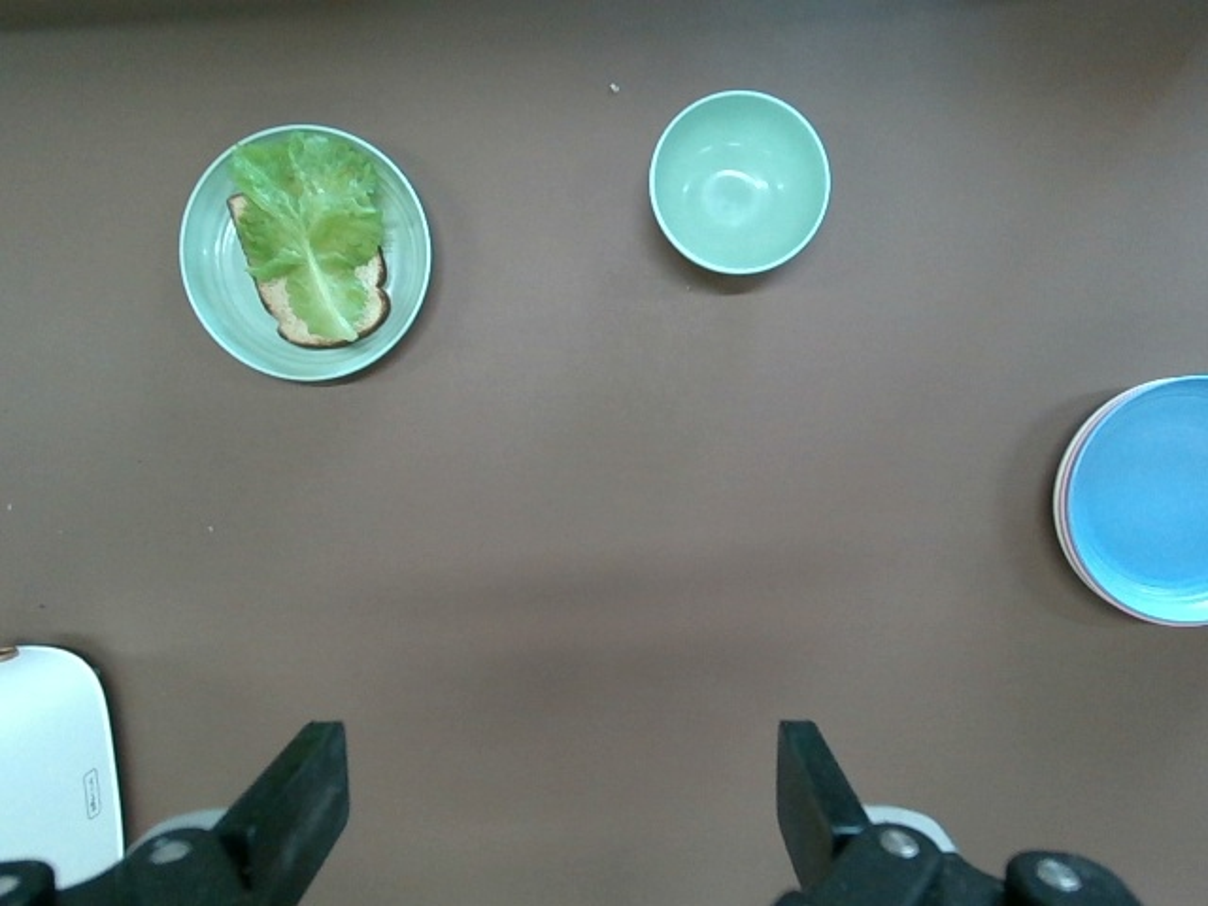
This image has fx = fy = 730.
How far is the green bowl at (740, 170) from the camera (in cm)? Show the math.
Real span ≈ 13.5 cm
Opposite edges: (739, 91), (739, 272)
Apparent span = 272 − 91 = 181 px
Depth = focal length × real span ÷ apparent span = 730 × 13.5 ÷ 181 = 54.4 cm
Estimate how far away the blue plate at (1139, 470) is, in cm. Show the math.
Real span ≈ 17.9 cm
Opposite edges: (1136, 391), (1136, 616)
Apparent span = 616 − 391 = 225 px
Depth = focal length × real span ÷ apparent span = 730 × 17.9 ÷ 225 = 58.1 cm
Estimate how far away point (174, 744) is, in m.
0.628
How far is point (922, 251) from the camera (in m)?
0.597
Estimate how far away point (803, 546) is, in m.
0.613
